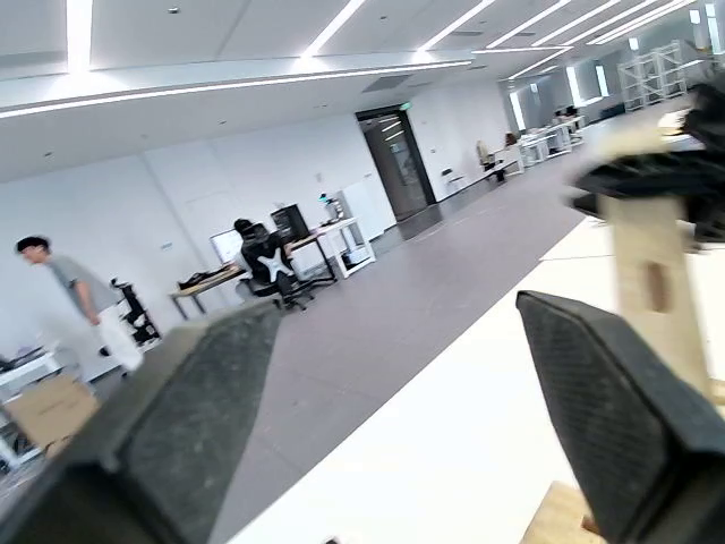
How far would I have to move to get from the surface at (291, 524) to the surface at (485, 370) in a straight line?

Approx. 330 millimetres.

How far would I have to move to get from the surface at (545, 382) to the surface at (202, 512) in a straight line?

Approx. 80 millimetres.

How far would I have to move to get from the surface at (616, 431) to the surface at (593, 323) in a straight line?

Approx. 20 millimetres.

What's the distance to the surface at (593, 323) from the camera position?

Approx. 69 millimetres.

